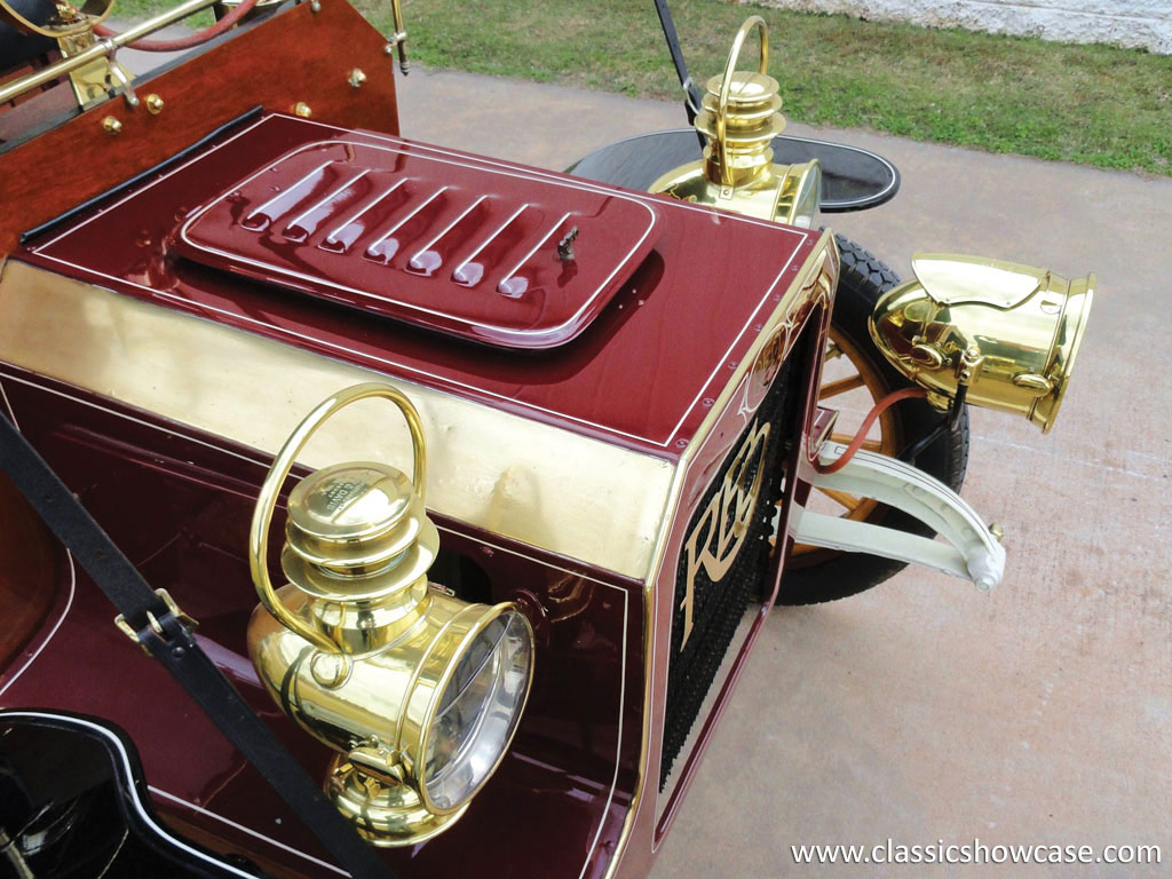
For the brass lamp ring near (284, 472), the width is four inches.
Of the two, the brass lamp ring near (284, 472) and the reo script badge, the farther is the reo script badge.
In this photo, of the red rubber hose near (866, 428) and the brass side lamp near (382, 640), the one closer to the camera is the brass side lamp.
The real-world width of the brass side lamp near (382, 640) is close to six inches.
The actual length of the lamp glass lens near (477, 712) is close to five inches.
